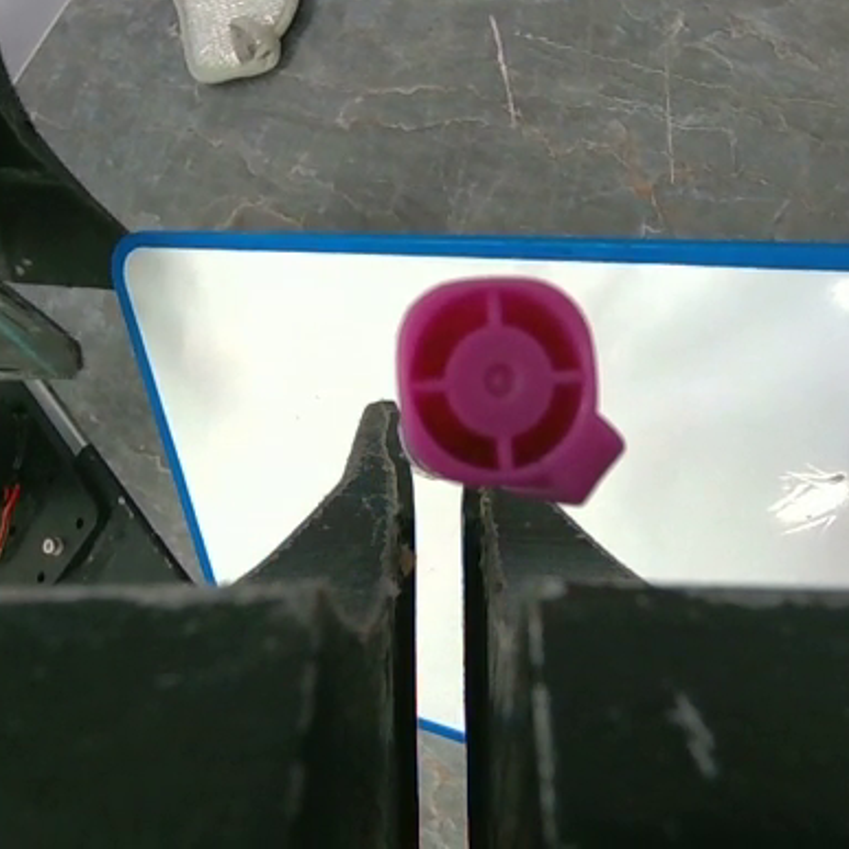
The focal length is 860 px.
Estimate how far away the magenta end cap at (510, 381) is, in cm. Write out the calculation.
True size ~ 2.0 cm
Edge pixels: (510, 279), (510, 488)
Size in the image = 488 - 279 = 209 px
Distance from the camera = focal length * true size / size in the image = 860 * 2.0 / 209 = 8.2 cm
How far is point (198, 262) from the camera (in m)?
0.301
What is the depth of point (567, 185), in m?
0.407
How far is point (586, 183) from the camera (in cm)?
40.3
